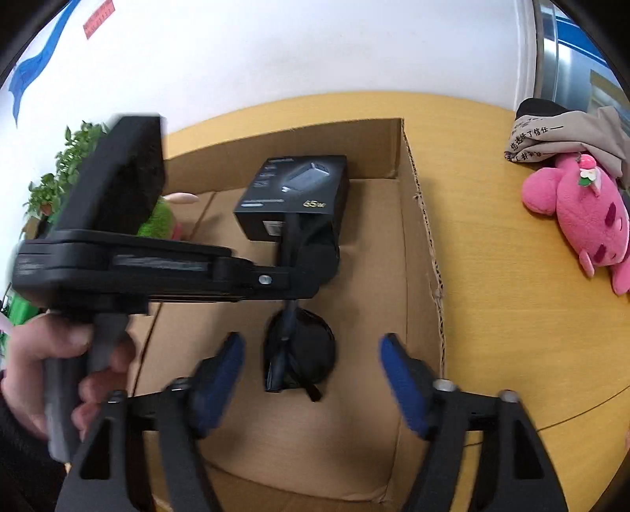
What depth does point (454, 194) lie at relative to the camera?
240 mm

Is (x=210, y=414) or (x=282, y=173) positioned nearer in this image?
(x=210, y=414)

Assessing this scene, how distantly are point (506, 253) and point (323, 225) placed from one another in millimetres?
187

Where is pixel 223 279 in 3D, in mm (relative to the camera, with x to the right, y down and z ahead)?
(-35, 3, 92)

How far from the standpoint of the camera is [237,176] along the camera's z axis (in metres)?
0.284

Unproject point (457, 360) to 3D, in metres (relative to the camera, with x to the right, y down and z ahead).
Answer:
(0.108, 0.066, 0.147)

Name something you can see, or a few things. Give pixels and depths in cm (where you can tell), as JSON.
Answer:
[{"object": "pink plush toy", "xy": [583, 220]}, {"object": "green plush", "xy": [162, 224], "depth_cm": 20.3}, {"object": "carton", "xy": [295, 197], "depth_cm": 20.0}, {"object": "yellow tabletop", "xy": [512, 315], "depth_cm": 15.1}, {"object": "sunglasses", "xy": [305, 351], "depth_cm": 15.0}, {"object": "box", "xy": [417, 236]}]

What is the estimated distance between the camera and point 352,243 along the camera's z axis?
0.716 feet

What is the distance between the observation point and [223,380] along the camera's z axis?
0.081m

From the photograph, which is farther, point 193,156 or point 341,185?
point 193,156

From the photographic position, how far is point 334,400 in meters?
0.147

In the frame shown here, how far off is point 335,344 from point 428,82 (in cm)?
72.6

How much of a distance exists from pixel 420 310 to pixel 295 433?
0.378ft

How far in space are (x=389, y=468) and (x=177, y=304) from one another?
237 millimetres

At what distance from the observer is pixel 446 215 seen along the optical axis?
225 mm

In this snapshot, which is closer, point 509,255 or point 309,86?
point 509,255

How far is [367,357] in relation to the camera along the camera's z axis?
16.0 centimetres

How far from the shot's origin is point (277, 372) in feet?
0.457
